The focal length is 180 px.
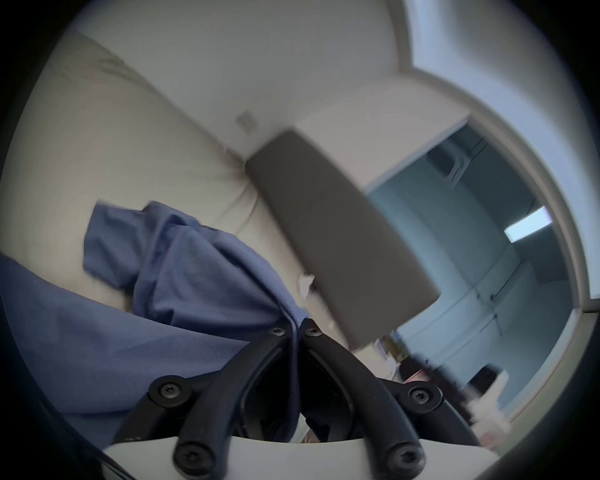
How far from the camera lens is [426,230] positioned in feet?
9.060

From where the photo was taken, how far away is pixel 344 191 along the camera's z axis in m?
0.873

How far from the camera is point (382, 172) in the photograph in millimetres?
891

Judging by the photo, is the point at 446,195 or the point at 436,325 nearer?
the point at 436,325

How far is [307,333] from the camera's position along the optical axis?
0.083m

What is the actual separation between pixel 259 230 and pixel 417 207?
130.79 inches

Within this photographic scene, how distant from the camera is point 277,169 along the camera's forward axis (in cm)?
109.3

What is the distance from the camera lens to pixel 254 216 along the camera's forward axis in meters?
0.767

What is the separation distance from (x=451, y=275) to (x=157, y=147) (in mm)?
3833

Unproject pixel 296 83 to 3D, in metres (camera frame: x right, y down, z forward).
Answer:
(-0.026, -1.127, 0.951)

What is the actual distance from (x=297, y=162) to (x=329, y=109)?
0.607 metres

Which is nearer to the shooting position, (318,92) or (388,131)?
(388,131)

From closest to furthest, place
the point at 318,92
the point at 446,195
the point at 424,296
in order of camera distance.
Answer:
the point at 424,296, the point at 318,92, the point at 446,195

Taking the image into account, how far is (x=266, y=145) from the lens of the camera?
1.210m

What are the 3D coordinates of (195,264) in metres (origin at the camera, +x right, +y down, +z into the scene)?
(-0.090, 0.020, 0.135)

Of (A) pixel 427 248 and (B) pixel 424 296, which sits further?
(A) pixel 427 248

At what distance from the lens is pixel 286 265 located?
726 mm

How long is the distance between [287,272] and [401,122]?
1.216 meters

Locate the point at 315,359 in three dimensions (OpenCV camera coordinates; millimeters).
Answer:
(7, 53, 68)

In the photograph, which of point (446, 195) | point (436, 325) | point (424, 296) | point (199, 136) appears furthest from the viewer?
point (446, 195)

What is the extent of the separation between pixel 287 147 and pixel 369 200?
692 millimetres

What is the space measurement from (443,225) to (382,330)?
3169 mm

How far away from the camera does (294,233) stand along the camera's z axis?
3.033 feet
